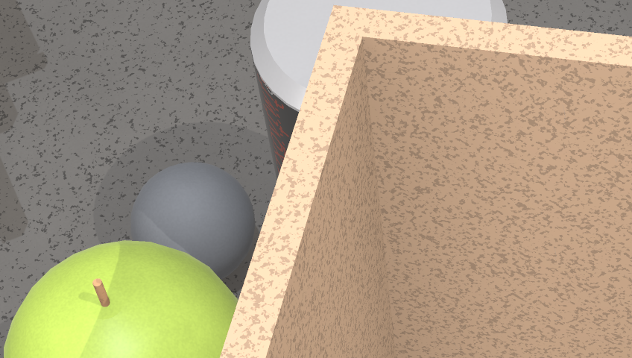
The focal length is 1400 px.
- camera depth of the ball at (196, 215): 0.429 m.
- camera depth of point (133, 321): 0.374 m.
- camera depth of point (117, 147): 0.498 m.
